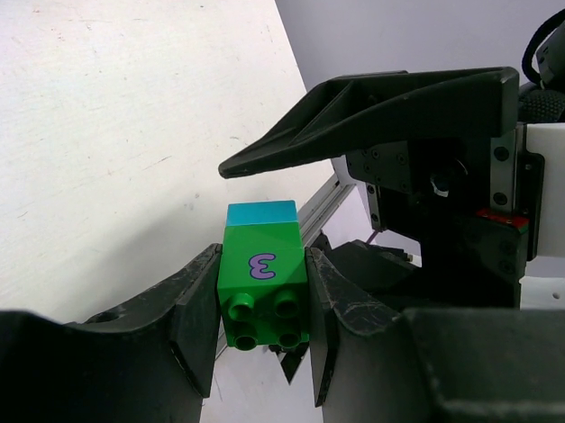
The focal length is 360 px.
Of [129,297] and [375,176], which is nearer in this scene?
[375,176]

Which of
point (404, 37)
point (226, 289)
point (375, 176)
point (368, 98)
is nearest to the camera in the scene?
point (226, 289)

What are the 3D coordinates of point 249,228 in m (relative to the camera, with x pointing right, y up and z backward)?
(-0.014, -0.007, -0.150)

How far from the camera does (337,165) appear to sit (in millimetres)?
695

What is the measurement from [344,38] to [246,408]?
0.575 m

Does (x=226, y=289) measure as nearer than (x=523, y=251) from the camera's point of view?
Yes

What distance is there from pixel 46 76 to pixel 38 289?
162 millimetres

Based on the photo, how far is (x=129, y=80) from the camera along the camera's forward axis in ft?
1.081

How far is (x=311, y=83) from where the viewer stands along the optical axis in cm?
66.0

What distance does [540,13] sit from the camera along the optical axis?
48.1 cm

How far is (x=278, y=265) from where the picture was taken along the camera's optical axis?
128 mm

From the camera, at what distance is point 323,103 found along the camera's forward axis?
0.625 feet

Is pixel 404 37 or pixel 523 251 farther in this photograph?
pixel 404 37

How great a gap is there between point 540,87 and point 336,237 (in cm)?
46.3

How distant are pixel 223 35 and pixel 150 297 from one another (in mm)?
441

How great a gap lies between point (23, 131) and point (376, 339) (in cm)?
29.7

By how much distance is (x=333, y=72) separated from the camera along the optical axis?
634 mm

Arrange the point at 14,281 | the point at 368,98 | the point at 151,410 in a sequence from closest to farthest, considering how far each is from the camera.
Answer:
the point at 151,410 < the point at 368,98 < the point at 14,281

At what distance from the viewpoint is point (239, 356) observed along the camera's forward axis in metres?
0.394

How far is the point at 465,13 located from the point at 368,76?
0.467 m

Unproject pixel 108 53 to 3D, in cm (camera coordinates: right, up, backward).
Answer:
(-15.7, 14.3, -31.6)

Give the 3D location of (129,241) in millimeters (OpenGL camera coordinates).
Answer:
(-135, -27, -308)

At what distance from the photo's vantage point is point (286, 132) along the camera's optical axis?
18.1 centimetres
